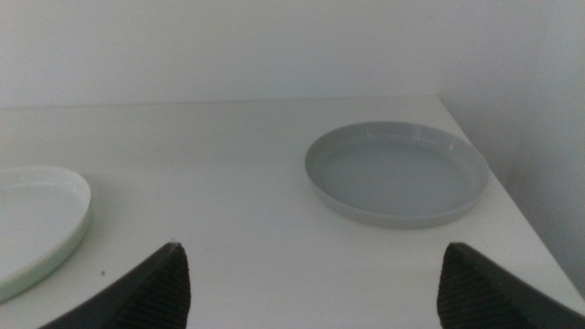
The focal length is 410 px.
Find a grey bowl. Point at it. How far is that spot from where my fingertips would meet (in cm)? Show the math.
Where the fingertips would meet: at (315, 273), depth ≈ 11.9 cm
Grey bowl: at (394, 172), depth ≈ 44.1 cm
Ahead = object depth - fingertip depth = 44.1 - 11.9 = 32.2 cm
Right of the fingertips ≈ 10.2 cm
Down from the fingertips ≈ -2.2 cm
Straight-line distance = √(ahead² + right² + down²) = √(32.2² + 10.2² + (-2.2)²) = 33.8 cm
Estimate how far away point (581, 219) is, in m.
0.50
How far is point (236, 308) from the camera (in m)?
0.30
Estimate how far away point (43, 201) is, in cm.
41.2
